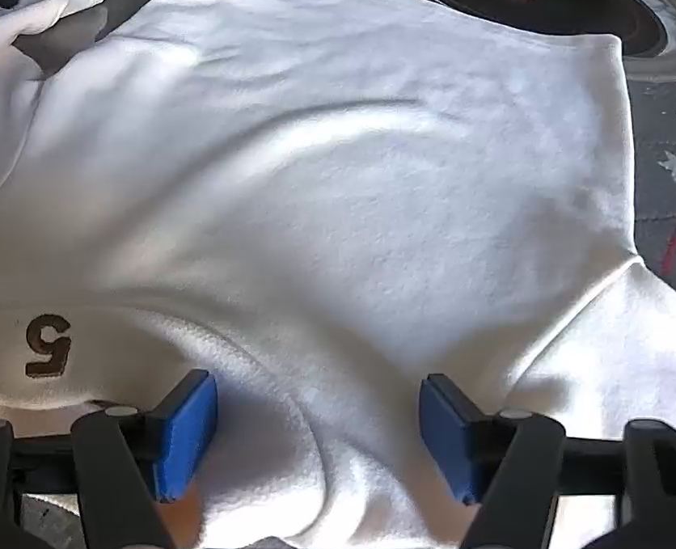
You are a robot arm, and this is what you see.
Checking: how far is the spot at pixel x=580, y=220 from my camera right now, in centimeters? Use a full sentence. From the look of it, the spot at pixel x=580, y=220 is 22.9 centimetres from the camera.
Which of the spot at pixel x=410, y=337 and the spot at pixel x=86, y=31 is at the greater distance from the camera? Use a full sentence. Between the spot at pixel x=410, y=337 and the spot at pixel x=86, y=31, the one lying at greater depth is the spot at pixel x=86, y=31.
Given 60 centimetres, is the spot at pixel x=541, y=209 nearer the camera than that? yes
